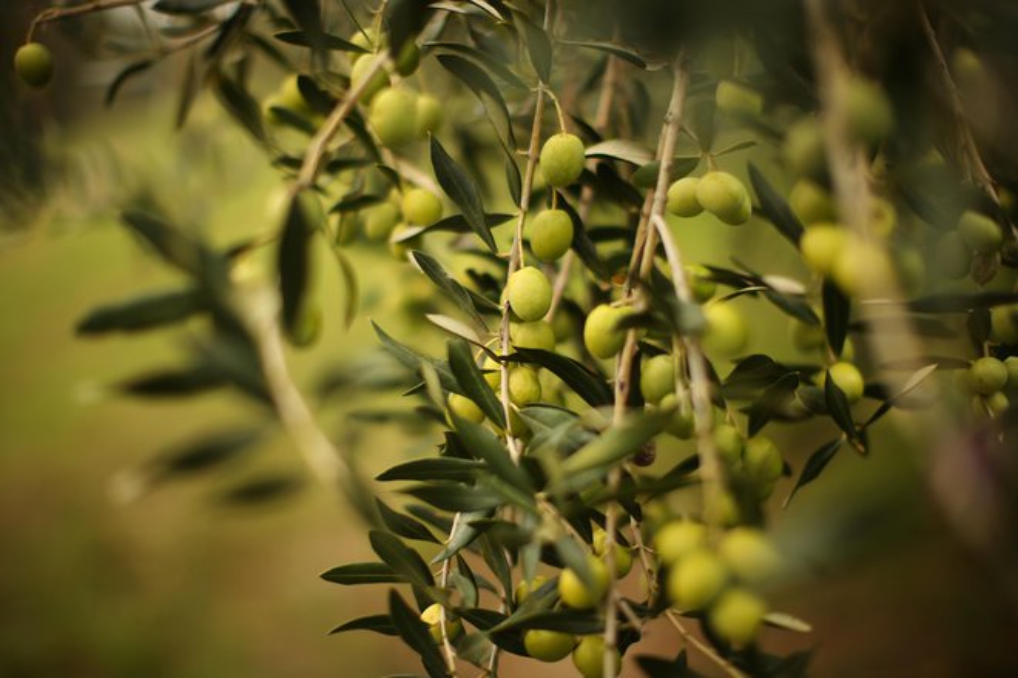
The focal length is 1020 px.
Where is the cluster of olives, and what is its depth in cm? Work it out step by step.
Pixel: (717, 575)
Opposite edges: (664, 524), (762, 620)
Apparent span = sqrt((762 - 664)^2 + (620 - 524)^2) = 137 px
Physical span: about 4.0 cm
Depth = focal length * physical span / apparent span = 1020 * 4.0 / 137 = 29.8 cm
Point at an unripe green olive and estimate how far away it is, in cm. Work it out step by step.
Pixel: (867, 111)
Opposite edges: (856, 77), (878, 142)
Apparent span = sqrt((878 - 856)^2 + (142 - 77)^2) = 69 px
Physical span: about 2.1 cm
Depth = focal length * physical span / apparent span = 1020 * 2.1 / 69 = 31.0 cm
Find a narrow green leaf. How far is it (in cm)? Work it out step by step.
Pixel: (461, 191)
Opposite edges: (432, 137), (495, 250)
Apparent span = sqrt((495 - 432)^2 + (250 - 137)^2) = 129 px
Physical span: about 5.5 cm
Depth = focal length * physical span / apparent span = 1020 * 5.5 / 129 = 43.5 cm
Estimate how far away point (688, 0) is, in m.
0.306
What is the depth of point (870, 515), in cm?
27.7
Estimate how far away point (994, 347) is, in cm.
43.1
